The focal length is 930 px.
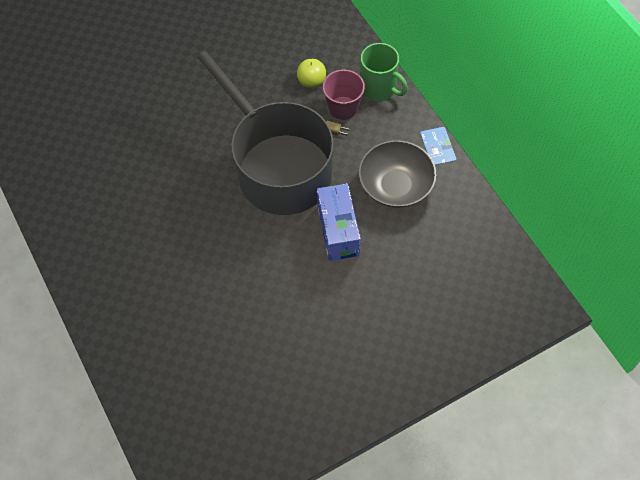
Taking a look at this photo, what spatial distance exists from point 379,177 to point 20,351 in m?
1.202

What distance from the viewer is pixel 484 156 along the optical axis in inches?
105.36

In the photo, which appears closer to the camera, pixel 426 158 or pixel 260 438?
pixel 260 438

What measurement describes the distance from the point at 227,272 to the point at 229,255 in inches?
1.47

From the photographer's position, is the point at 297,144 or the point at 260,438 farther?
the point at 297,144

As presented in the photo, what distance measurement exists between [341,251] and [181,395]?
16.05 inches

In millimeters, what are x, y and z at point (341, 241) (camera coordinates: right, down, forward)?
(41, 3, 1777)

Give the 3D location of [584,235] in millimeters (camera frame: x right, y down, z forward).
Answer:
(667, -11, 2351)

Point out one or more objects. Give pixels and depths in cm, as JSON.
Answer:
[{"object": "bowl", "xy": [397, 173], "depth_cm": 192.7}, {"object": "mug", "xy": [381, 81], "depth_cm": 195.7}]

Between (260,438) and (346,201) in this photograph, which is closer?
(260,438)

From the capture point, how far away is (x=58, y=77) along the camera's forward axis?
6.757ft

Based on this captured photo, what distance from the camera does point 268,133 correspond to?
1.956 meters

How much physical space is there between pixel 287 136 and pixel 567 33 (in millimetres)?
644

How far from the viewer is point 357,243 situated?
5.879 feet

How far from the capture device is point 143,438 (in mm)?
1680

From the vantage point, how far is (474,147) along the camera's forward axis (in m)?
2.710

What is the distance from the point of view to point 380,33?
9.724 feet

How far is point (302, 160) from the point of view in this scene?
1.945 metres
